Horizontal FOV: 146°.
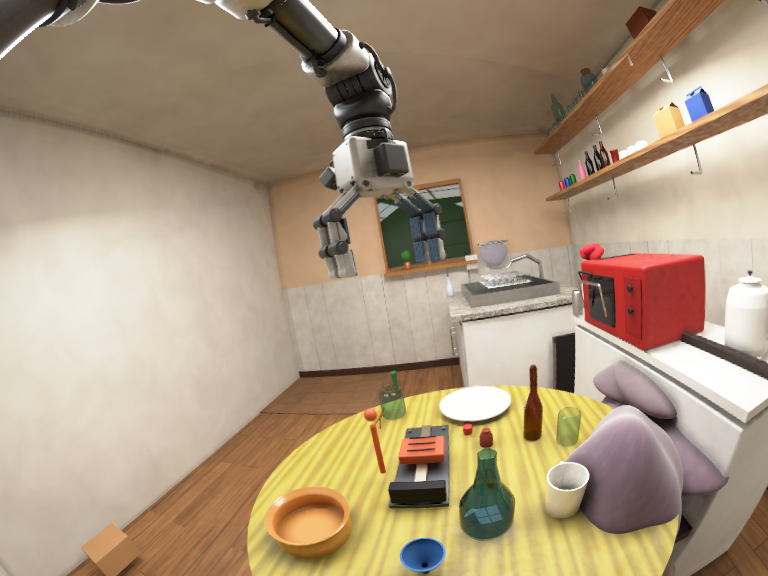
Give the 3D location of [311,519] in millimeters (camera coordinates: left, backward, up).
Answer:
(170, -545, -543)

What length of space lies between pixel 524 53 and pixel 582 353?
1939 millimetres

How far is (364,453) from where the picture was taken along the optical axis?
32.46 inches

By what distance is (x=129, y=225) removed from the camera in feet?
5.17

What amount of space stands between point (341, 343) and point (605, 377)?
310.7 centimetres

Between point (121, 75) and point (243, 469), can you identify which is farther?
point (243, 469)

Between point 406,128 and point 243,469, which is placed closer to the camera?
point 243,469

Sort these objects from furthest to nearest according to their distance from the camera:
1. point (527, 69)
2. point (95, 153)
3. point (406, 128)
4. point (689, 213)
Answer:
point (406, 128), point (527, 69), point (95, 153), point (689, 213)

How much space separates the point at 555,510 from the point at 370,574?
15.00 inches

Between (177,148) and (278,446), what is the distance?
8.666 feet

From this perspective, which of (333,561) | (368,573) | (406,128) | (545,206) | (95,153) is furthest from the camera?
(545,206)

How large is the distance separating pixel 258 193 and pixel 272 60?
2.29m

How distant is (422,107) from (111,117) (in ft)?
7.95

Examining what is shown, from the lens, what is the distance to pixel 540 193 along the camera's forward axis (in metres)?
3.04

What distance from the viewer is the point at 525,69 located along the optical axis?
1647 millimetres

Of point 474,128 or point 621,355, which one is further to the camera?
point 474,128

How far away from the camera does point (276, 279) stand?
363.5cm

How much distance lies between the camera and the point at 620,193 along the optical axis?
1.85 m

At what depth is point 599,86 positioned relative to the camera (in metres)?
1.23

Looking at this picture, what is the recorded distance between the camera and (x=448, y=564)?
38.1 cm

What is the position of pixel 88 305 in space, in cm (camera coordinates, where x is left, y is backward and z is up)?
(181.0, -120.4, -10.7)

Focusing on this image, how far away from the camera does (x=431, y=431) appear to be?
87.3cm

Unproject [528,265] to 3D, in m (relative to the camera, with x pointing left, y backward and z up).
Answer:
(-1.650, -3.157, 0.257)
